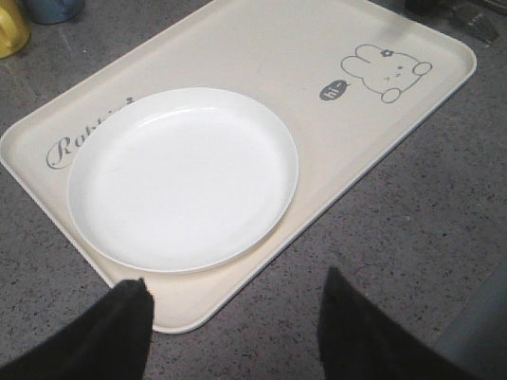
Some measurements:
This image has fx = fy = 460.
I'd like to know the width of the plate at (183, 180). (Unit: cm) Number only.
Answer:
18.1
